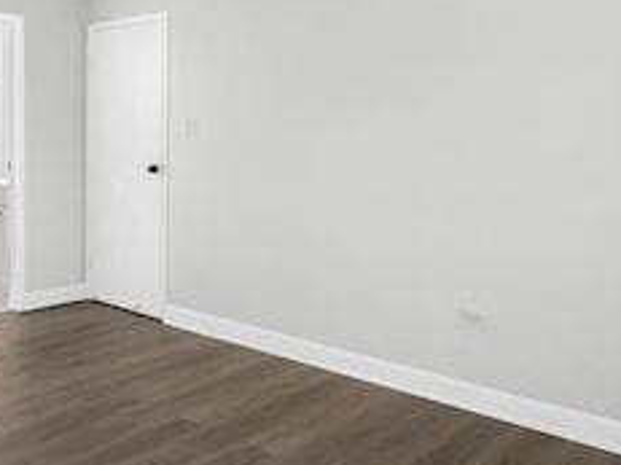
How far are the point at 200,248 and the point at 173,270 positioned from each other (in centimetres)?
31

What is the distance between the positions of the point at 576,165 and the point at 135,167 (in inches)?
116

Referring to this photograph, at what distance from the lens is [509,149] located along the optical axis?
3.58 meters

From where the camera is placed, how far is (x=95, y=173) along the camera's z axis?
533 cm

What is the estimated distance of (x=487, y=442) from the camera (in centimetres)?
351

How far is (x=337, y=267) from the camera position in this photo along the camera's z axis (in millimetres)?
4198

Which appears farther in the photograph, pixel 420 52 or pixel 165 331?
pixel 165 331

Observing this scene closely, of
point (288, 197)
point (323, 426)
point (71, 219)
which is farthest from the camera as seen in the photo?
point (71, 219)

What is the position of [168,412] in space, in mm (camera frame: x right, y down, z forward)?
(-712, 845, 3485)

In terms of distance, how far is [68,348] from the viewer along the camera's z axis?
14.1 feet

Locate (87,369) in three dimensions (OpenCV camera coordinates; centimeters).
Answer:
(-127, 76, 395)

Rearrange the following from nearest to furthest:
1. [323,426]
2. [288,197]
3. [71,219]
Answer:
[323,426] → [288,197] → [71,219]

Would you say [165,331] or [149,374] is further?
[165,331]

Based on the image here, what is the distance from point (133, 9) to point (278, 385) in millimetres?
2825

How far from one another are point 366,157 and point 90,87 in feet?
8.14

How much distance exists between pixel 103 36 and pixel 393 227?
8.98 feet

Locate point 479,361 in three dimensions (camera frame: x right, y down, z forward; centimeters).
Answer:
(75, 58, 380)

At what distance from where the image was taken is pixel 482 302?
3.76 m

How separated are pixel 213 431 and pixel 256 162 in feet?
5.66

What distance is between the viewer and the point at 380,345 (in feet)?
13.5

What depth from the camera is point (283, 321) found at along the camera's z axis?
447 cm

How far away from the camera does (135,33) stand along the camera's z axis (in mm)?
4934

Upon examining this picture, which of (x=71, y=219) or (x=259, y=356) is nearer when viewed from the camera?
(x=259, y=356)
